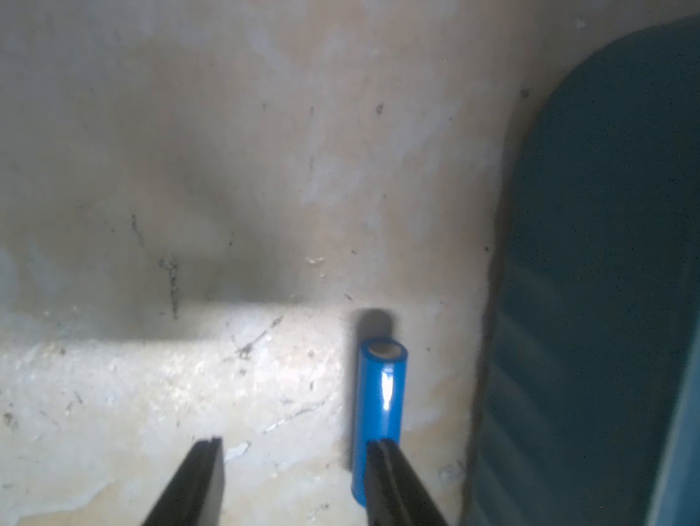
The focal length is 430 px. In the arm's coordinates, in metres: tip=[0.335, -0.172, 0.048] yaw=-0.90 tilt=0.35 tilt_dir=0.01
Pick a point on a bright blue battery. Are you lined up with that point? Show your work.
Bright blue battery: pixel (381, 353)
Spot straight below the gripper: (284, 375)
Gap right in the picture ≈ 0.027 m
Gap up in the picture ≈ 0.008 m
Picture right, in the arm's axes = (cos(yaw), sin(yaw)) = (cos(-0.90), sin(-0.90)) = (0.622, -0.783)
Picture up, in the arm's axes = (-sin(yaw), cos(yaw)) = (0.783, 0.622)
Move = gap right × picture right + gap up × picture up = 0.027 × (0.622, -0.783) + 0.008 × (0.783, 0.622) = (0.023, -0.016) m
Goal = tip + move = (0.335, -0.172) + (0.023, -0.016) = (0.358, -0.188) m
Distance to move = √(0.023² + (-0.016)²) = 0.028 m
Lined up (within 0.02 m)? 0.028 ≥ 0.02, so no
